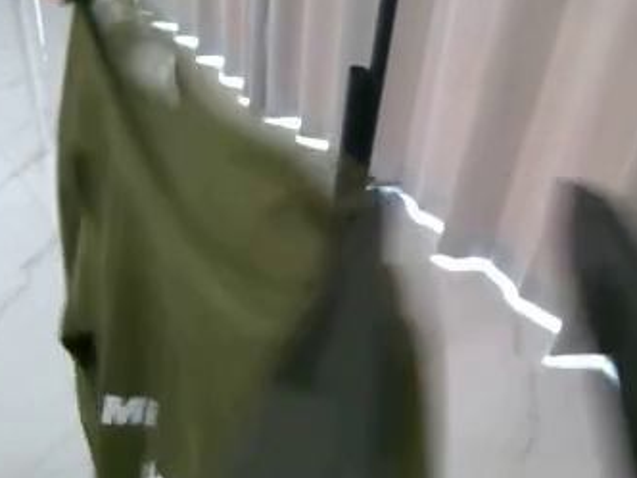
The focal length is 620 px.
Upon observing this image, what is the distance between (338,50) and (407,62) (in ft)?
0.75

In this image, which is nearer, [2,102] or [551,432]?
[551,432]

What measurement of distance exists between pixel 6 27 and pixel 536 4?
84.63 inches

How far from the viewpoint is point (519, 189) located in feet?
4.85

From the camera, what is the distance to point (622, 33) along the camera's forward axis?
1.11m

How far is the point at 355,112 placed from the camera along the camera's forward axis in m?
0.82

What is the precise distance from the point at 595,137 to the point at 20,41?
2.18 meters

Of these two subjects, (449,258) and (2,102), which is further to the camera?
(2,102)

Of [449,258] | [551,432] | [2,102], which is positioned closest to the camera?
[551,432]

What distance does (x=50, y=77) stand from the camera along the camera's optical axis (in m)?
2.28

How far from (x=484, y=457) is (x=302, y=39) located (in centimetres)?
132.1

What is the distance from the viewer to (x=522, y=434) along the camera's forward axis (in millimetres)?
1221

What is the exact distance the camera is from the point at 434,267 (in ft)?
5.34

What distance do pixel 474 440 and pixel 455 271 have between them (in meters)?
0.52

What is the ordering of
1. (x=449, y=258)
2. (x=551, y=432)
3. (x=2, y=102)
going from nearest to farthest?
1. (x=551, y=432)
2. (x=449, y=258)
3. (x=2, y=102)

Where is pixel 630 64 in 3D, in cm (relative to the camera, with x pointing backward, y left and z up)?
(-112.2, -60.7, 34.3)

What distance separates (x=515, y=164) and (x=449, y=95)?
262mm

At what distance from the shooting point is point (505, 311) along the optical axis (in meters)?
1.51

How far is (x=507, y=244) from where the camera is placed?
1.56m

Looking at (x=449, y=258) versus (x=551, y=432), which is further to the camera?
(x=449, y=258)

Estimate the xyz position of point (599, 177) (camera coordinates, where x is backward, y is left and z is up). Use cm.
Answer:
(-123.6, -59.3, 13.0)

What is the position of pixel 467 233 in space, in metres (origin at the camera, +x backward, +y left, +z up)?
(-1.601, -0.391, 0.015)

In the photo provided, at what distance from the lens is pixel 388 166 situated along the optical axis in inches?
72.81
